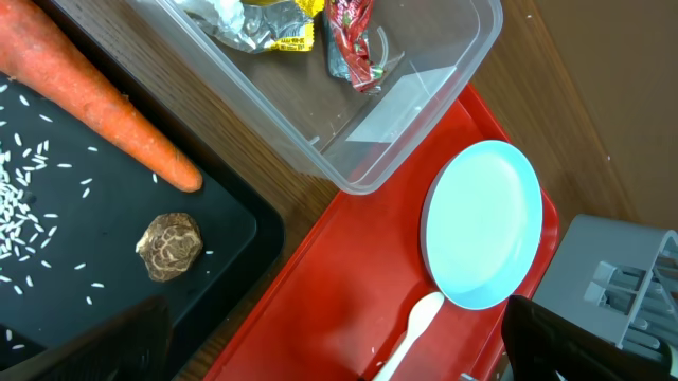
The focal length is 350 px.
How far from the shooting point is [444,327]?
38.0 centimetres

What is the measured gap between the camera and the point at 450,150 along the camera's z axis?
0.36 metres

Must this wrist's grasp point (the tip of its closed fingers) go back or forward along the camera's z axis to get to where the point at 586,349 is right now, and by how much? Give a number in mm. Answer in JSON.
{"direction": "back", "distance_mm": 30}

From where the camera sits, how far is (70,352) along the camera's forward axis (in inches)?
2.46

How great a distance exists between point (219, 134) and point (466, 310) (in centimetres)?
32.8

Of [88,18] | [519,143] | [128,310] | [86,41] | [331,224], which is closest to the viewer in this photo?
[128,310]

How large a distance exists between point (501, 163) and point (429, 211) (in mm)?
123

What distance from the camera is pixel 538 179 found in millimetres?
446

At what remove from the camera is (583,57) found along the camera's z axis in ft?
1.46

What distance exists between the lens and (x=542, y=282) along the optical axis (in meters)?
0.46

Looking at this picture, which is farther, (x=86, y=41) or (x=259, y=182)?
(x=259, y=182)

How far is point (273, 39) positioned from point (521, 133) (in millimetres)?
326

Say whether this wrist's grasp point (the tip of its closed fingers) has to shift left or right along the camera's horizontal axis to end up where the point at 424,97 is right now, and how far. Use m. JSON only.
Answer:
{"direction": "right", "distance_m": 0.061}

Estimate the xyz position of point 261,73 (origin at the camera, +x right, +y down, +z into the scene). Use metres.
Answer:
(-0.062, -0.093, 0.268)

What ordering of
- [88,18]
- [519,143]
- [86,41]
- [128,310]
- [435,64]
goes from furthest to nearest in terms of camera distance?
[519,143] > [435,64] > [88,18] > [86,41] > [128,310]

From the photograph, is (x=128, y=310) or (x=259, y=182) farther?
(x=259, y=182)

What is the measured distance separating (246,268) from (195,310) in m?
0.05

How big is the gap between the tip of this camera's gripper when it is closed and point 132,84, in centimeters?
18.5

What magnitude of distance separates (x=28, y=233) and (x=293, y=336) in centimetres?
20.0

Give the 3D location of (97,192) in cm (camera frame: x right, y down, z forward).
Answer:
(-15.7, 0.0, 22.1)

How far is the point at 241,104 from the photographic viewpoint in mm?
262

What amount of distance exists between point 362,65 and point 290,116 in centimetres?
7.3

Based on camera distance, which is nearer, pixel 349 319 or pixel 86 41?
pixel 86 41

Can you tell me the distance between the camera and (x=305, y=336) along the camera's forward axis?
0.30m

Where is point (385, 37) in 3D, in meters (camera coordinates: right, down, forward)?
(0.042, -0.142, 0.315)

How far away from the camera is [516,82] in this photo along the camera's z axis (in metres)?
0.41

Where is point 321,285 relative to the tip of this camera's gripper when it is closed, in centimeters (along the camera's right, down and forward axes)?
(-1.5, 4.9, 20.8)
